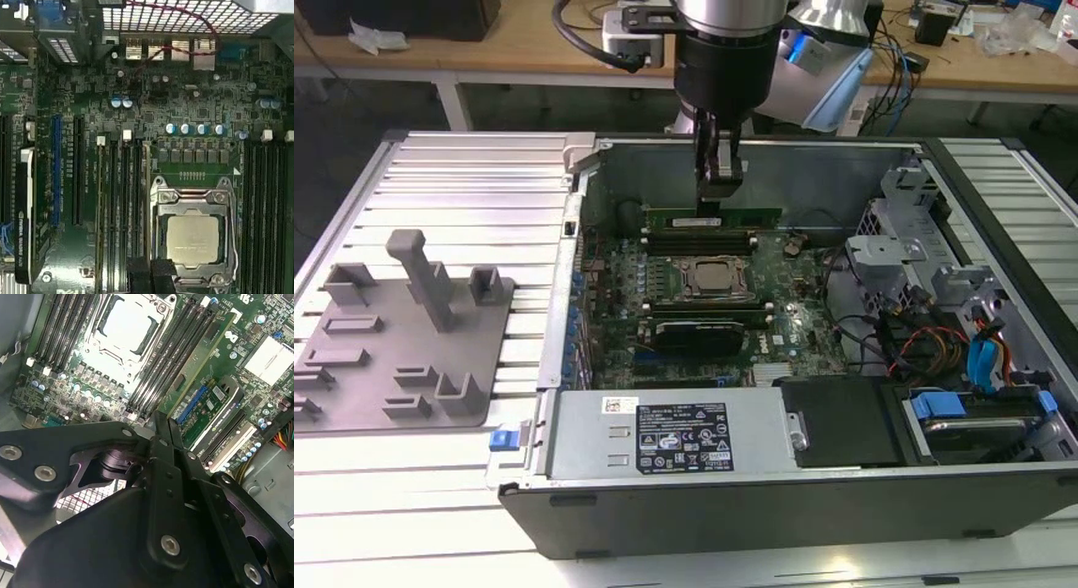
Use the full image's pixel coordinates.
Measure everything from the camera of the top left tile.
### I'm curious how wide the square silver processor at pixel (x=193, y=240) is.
44 millimeters

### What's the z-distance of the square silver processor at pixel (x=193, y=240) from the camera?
309 millimeters

